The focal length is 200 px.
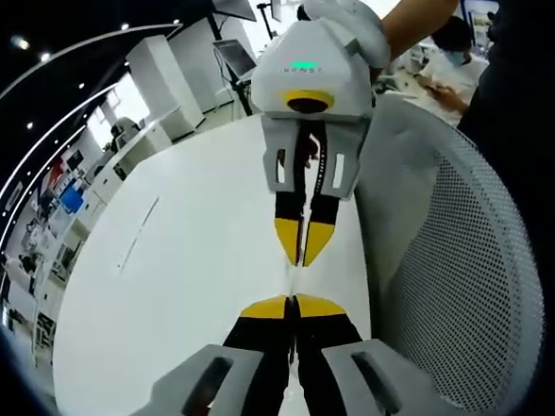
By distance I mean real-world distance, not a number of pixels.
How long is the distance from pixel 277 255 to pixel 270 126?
20.1 cm

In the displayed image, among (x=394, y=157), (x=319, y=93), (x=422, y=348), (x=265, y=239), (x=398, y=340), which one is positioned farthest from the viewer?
(x=265, y=239)

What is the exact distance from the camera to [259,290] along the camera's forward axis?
0.880 feet

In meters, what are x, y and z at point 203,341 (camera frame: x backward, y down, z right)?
(-0.233, 0.196, -0.112)

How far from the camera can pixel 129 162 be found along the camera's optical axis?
2469mm

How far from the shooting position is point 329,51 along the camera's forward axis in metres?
0.07

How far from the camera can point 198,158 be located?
666mm

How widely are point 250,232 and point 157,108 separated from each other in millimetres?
4592

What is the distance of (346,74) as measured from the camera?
0.07 metres

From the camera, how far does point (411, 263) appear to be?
0.613 ft

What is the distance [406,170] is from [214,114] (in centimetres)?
482.0

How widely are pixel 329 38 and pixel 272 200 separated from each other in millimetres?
325

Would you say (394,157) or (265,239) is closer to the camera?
(394,157)

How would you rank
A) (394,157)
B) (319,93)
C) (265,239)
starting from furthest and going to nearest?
(265,239), (394,157), (319,93)

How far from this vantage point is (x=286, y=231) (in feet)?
0.56

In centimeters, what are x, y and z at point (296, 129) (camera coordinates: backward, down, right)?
(-14.8, -6.1, 1.5)

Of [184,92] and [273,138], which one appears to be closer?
[273,138]

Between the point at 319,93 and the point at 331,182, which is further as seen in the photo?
the point at 331,182

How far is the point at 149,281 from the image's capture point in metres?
0.35

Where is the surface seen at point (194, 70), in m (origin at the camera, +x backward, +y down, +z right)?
(-3.541, -3.166, -1.966)

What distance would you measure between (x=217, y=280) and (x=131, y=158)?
319.9cm

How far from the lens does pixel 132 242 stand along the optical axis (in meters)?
0.47

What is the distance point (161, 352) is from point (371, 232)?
1.314ft
